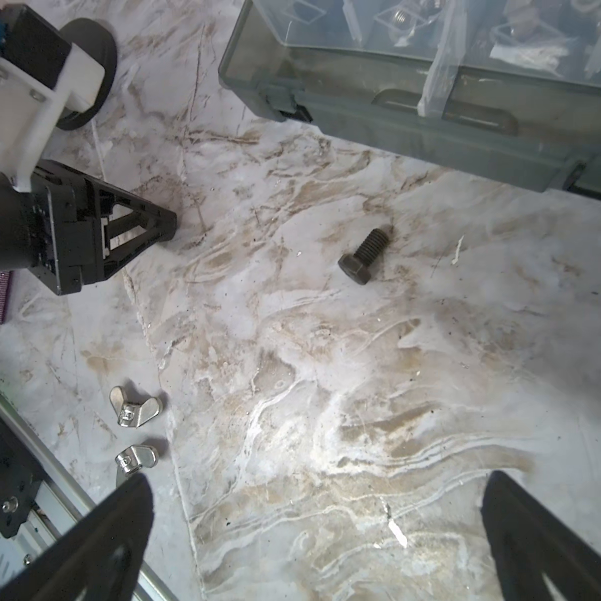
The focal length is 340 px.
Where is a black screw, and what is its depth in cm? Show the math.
Position in the image: (357, 261)
Endpoints: (348, 275), (387, 235)
Size in pixels = √((387 - 348)² + (275 - 235)²) = 56 px
Real size ≈ 3.6 cm
Depth = focal length · real size / size in pixels = 340 · 3.6 / 56 = 21.9 cm
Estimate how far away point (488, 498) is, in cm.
9.3
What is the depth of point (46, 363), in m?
0.35
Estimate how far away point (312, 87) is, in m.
0.26
